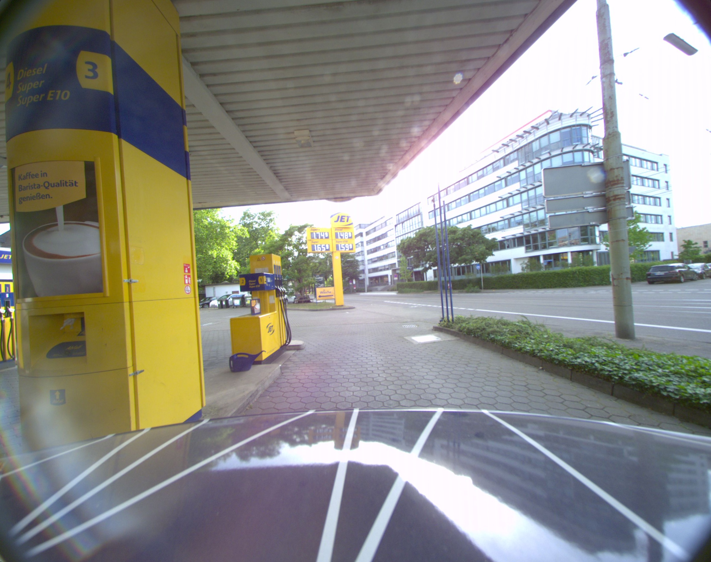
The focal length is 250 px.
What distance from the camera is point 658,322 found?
26.9ft

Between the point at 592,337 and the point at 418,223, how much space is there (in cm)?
5203

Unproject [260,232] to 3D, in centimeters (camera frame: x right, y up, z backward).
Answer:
(-2186, 1165, -5681)

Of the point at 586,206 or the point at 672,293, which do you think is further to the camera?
the point at 672,293

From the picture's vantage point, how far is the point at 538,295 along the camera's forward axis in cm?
2015

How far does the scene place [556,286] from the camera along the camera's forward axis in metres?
25.1

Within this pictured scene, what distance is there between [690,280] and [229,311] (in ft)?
135

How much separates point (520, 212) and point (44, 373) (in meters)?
43.8

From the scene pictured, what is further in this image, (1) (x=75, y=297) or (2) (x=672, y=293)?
(2) (x=672, y=293)

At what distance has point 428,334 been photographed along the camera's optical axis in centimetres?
838

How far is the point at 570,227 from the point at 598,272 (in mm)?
24471

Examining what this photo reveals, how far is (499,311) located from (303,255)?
19.0m

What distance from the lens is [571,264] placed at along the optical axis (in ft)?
90.6

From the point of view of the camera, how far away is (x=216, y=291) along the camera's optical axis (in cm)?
3589

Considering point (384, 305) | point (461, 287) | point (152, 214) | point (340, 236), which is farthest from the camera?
point (461, 287)

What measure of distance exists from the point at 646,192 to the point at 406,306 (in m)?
52.9

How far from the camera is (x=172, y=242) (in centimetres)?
251

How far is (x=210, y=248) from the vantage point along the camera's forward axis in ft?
113

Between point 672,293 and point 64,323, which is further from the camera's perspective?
point 672,293

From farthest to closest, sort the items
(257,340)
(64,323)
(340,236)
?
(340,236)
(257,340)
(64,323)

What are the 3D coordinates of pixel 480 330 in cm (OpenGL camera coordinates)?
(326, -122, -657)

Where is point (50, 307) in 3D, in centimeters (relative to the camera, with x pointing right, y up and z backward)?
(-214, -16, -175)

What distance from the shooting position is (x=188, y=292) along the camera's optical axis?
2.65 meters
